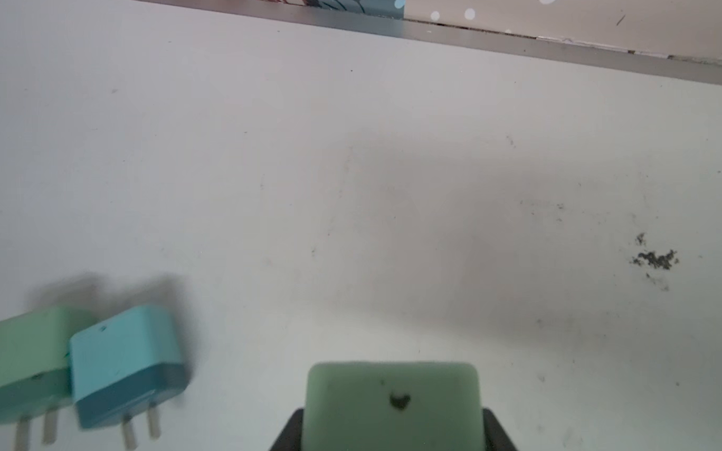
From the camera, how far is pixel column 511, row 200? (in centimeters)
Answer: I'd estimate 22.6 cm.
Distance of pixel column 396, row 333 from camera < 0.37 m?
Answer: Yes.
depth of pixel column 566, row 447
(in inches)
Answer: 7.0 in or so.
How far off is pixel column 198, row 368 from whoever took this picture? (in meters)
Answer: It's 0.208 m away.
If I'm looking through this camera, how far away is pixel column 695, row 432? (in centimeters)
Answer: The camera is 17.5 cm from pixel column 695, row 432.
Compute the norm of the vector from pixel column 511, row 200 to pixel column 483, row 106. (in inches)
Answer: About 2.8 in.
